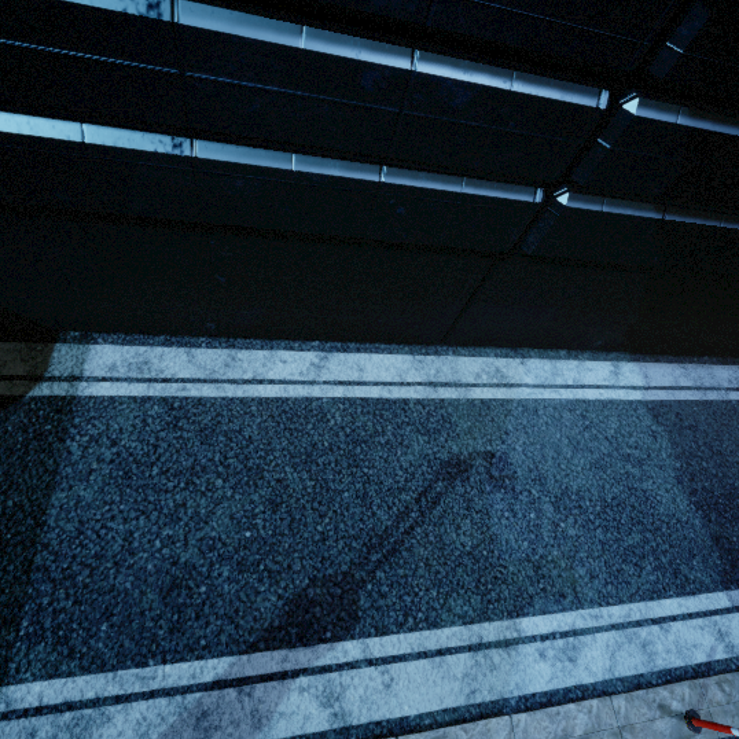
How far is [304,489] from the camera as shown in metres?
5.37

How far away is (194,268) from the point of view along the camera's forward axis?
4793 millimetres

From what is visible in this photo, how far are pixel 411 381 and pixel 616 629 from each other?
3956mm

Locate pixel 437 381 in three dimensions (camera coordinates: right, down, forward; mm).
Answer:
(1009, 167, 6506)

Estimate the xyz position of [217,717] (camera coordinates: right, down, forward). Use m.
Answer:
(-1.41, 3.24, 4.24)

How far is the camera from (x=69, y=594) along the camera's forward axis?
4430 millimetres

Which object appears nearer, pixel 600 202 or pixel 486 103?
pixel 486 103

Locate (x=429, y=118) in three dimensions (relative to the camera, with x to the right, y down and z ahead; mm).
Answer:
(451, -1896, 3253)

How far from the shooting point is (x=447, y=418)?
625 centimetres

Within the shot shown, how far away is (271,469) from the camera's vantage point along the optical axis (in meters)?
5.40

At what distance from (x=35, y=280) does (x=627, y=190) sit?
20.0 ft

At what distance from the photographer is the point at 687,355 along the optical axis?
794 cm

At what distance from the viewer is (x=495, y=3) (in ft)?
8.60

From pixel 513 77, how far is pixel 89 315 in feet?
17.0

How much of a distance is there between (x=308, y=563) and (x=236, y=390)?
2.30 m

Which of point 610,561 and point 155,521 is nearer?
point 155,521

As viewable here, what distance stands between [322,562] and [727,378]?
7.85 meters

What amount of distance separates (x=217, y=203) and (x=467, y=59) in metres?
2.28

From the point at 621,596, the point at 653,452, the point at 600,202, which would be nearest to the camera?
the point at 600,202

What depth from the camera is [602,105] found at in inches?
129

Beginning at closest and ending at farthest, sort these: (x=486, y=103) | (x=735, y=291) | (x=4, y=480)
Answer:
1. (x=486, y=103)
2. (x=4, y=480)
3. (x=735, y=291)

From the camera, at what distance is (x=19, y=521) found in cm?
462

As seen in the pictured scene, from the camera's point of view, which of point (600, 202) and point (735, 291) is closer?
point (600, 202)
